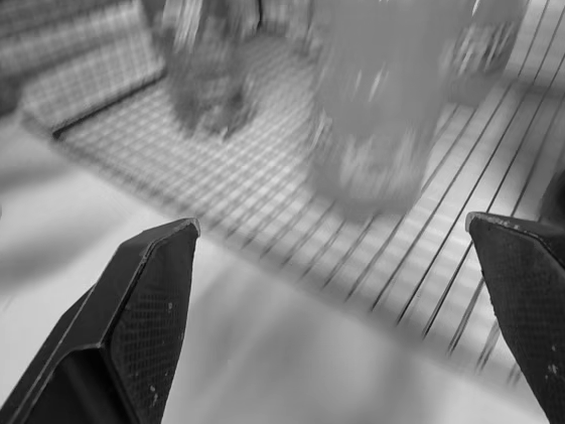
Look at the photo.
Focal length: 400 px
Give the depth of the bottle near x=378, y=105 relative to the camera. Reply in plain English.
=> It's about 17 cm away.
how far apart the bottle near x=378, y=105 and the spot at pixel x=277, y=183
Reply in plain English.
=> roughly 10 cm
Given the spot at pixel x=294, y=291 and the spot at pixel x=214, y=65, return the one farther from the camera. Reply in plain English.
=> The spot at pixel x=214, y=65 is more distant.
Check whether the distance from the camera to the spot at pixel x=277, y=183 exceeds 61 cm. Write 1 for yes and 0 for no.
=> 0
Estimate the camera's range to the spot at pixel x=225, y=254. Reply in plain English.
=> 22 cm from the camera.
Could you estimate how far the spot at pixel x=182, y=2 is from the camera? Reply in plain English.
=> That's 22 cm.
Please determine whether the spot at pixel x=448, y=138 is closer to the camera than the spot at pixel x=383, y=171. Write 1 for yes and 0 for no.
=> 0
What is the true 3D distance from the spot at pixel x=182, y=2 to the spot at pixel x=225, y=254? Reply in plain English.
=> Close to 14 cm.
